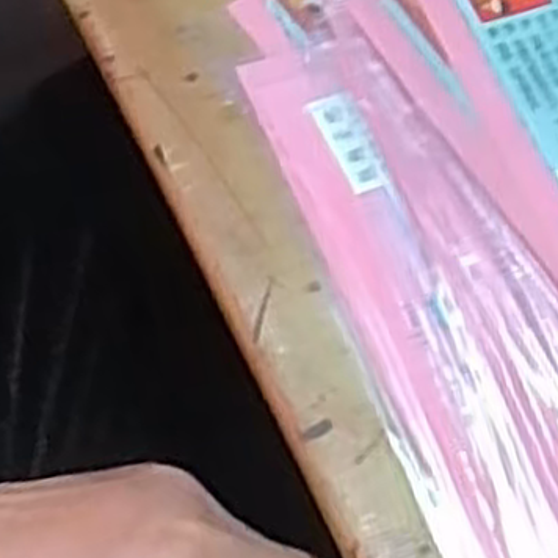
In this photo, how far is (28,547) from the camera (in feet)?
0.98

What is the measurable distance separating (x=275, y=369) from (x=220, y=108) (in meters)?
0.08

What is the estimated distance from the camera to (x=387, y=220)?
12.65 inches

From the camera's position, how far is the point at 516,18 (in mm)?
343

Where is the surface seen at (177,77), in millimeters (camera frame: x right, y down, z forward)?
(-29, -59, 339)

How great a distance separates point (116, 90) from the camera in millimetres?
337

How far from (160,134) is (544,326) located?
0.12 metres

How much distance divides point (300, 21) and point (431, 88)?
1.79 inches

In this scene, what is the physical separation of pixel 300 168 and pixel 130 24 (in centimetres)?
6.9

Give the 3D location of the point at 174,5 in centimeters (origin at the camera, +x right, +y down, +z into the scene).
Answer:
(-3.1, -8.2, 35.0)

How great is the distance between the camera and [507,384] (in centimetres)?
29.7

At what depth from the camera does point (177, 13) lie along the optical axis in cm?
34.8

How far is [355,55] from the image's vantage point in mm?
340

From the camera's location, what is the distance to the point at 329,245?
0.32 metres

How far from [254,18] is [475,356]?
4.89 inches

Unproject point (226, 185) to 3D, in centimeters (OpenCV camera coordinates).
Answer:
(-1.5, -2.6, 32.3)

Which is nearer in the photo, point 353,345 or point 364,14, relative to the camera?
point 353,345

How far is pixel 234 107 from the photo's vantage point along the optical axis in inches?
13.21

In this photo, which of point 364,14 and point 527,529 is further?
point 364,14

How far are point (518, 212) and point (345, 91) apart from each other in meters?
0.06

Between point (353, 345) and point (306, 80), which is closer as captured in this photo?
point (353, 345)
